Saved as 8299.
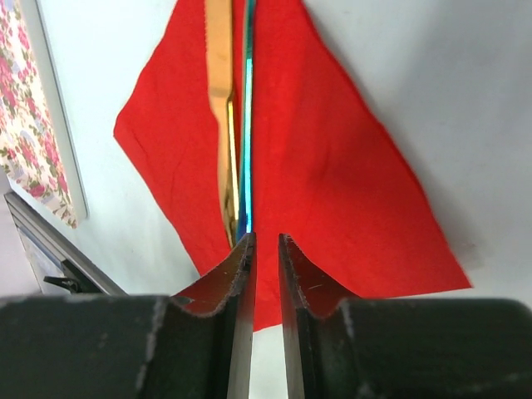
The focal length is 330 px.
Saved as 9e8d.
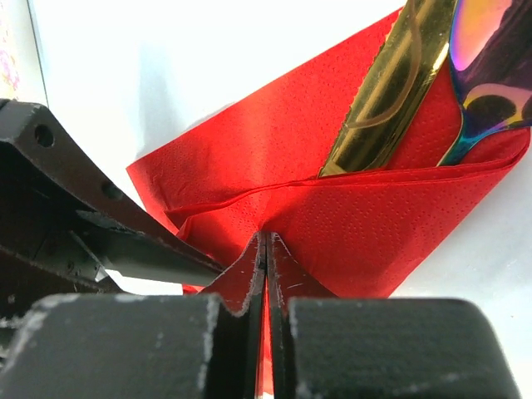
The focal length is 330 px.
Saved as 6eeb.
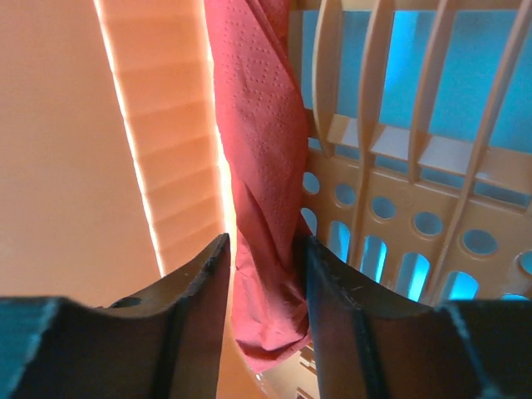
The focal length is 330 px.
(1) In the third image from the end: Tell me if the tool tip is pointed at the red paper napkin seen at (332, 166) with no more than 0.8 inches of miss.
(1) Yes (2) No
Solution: 2
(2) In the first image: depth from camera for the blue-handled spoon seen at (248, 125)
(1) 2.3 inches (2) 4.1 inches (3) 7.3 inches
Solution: 3
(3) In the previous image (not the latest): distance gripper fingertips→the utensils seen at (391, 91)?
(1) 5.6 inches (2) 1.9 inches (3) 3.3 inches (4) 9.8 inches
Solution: 3
